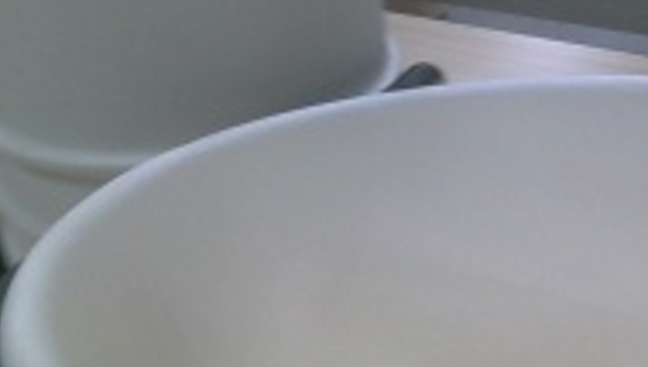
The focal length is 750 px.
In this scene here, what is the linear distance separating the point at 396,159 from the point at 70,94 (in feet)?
0.194

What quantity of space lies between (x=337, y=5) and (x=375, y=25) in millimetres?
15

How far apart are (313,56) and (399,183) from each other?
4.2 centimetres

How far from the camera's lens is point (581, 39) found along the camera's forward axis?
1.560 m

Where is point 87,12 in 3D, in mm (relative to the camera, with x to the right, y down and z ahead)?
(-36, -27, 123)

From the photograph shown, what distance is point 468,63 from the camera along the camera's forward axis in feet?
1.558

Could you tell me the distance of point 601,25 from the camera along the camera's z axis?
156.0 centimetres

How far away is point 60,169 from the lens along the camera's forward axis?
133mm

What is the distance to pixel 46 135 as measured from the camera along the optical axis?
0.134 metres

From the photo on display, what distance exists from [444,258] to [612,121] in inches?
1.13

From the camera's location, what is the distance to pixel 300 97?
13.4 cm

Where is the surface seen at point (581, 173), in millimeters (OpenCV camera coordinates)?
(33, -1, 92)

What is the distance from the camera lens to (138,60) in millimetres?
125

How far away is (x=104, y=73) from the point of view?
0.414ft

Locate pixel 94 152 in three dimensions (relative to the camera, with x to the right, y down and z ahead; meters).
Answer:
(-0.037, -0.005, 0.131)

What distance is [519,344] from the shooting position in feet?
0.324

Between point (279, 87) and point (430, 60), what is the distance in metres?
0.366

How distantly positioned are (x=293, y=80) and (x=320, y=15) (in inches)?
0.49
